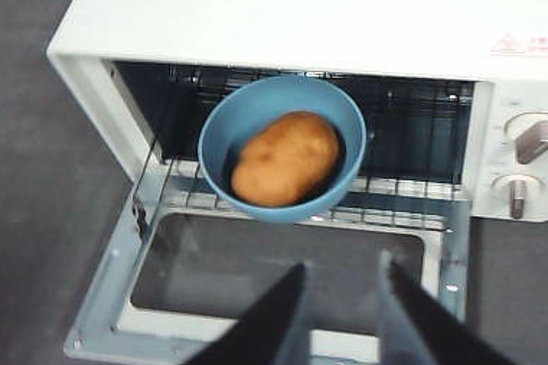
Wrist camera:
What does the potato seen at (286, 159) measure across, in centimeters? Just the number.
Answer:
5.8
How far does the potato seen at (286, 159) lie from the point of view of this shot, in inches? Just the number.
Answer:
17.8
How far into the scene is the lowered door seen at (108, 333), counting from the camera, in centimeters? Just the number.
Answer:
48.6
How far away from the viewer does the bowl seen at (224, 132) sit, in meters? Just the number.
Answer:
0.491
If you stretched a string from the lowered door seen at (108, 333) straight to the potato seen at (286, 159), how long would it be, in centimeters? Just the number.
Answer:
19.0
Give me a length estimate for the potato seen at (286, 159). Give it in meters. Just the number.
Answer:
0.085
